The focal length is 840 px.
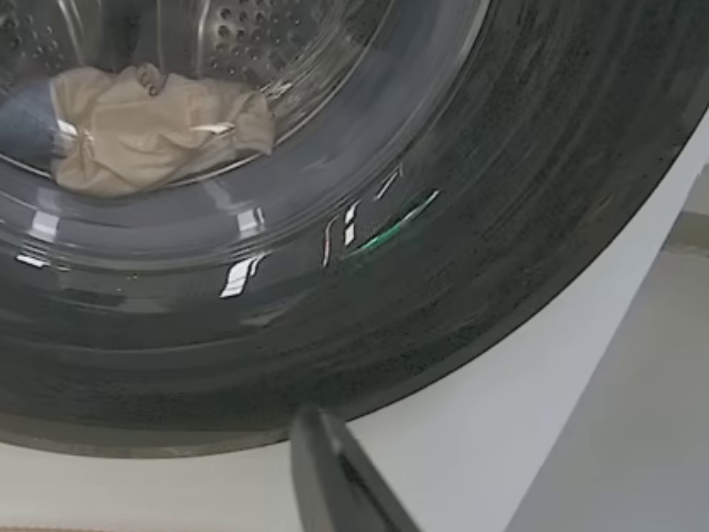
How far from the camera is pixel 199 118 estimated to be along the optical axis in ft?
1.519

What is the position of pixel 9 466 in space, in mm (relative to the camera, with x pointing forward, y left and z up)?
(456, 202, -120)

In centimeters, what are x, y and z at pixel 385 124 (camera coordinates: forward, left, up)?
(41.7, -1.3, 6.8)

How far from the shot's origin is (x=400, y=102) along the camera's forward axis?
1.344 feet

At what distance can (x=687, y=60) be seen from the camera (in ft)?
1.214

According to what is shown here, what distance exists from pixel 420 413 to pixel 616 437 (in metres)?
0.517

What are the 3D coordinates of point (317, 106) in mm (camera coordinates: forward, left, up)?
(442, 21, 83)

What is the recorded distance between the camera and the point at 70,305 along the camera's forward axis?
1.251 ft

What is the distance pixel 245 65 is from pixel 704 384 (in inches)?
33.72

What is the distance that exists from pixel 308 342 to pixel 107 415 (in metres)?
0.108

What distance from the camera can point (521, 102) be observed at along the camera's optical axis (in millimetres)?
380

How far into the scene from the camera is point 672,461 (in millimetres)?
956

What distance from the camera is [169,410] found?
0.409 metres

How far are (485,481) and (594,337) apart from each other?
0.121 metres

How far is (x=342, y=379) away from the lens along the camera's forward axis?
0.422 m

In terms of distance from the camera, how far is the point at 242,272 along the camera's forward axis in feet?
1.344

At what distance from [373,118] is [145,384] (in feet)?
0.567
